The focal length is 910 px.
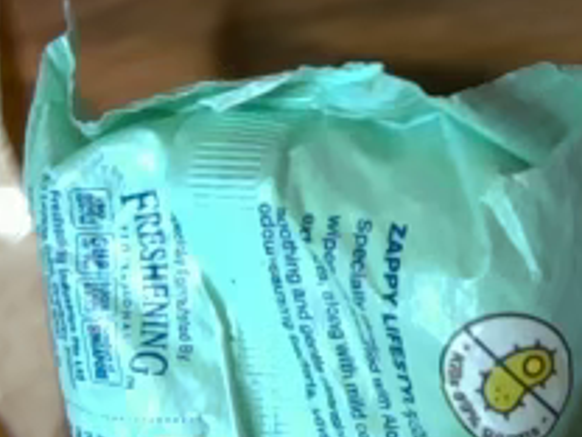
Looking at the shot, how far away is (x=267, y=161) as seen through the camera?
9.4 cm

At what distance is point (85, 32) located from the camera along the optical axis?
0.527 ft

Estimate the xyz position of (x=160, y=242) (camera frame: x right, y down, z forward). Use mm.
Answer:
(-13, 3, 105)

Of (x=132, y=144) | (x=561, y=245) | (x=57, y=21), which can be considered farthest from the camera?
(x=57, y=21)

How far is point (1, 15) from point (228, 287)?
9.5 centimetres

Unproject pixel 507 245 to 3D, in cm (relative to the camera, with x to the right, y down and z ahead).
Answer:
(1.9, 0.2, 8.0)

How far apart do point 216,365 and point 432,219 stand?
0.034 meters

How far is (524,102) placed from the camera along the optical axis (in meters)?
0.088

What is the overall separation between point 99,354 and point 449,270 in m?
0.048

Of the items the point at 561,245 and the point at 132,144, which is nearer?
the point at 561,245

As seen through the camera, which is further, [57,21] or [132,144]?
[57,21]

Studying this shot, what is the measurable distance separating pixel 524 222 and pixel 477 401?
1.7cm

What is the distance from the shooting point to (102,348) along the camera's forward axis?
0.112 meters

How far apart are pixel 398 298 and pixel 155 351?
0.111 feet

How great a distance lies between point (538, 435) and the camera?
0.269ft

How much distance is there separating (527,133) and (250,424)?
46 millimetres

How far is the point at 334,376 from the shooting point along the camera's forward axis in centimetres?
9.5

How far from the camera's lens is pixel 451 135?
8.7cm

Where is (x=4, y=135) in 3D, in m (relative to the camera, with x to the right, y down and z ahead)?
(-0.049, -0.015, 0.176)

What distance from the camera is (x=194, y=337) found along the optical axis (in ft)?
0.347

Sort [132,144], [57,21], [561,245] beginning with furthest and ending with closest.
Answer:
[57,21] → [132,144] → [561,245]

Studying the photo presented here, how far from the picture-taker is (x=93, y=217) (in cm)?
10.9
